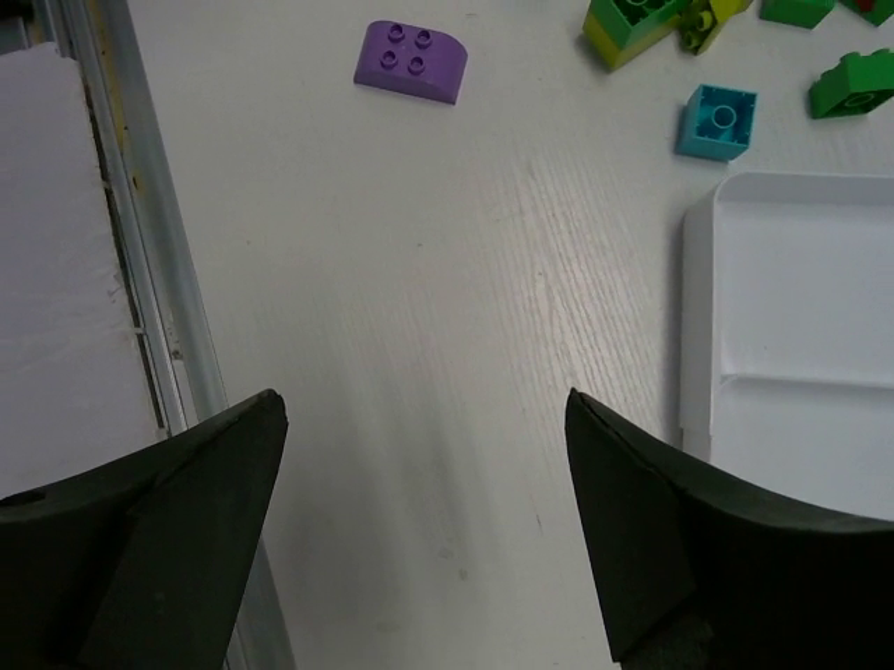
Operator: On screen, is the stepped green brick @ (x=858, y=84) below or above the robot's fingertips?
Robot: above
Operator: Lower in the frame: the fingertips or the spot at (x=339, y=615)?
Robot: the spot at (x=339, y=615)
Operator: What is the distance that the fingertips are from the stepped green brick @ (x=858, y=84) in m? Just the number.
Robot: 0.303
